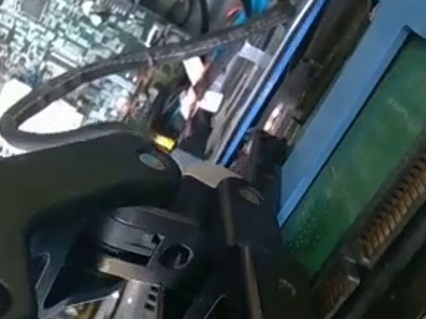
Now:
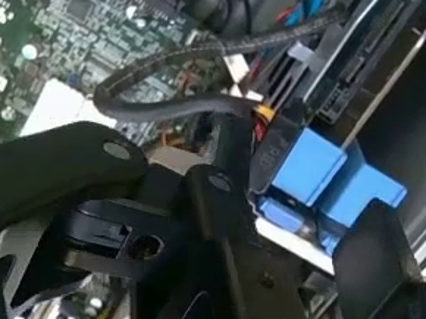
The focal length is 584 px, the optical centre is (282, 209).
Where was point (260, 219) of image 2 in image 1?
hidden
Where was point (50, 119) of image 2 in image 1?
hidden
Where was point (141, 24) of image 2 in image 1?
[99, 20]
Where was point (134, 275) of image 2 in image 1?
on the gripper
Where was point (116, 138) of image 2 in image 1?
on the gripper
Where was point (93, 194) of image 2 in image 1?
on the gripper
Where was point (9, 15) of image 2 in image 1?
out of view
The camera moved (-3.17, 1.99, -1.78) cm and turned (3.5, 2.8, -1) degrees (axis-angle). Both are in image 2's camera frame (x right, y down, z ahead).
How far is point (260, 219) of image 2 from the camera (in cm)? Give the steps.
In image 1: hidden, so can't triangulate
Estimated depth ≈ 23.3 cm
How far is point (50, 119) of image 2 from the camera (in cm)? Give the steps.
In image 1: hidden, so can't triangulate
Estimated depth ≈ 34.2 cm
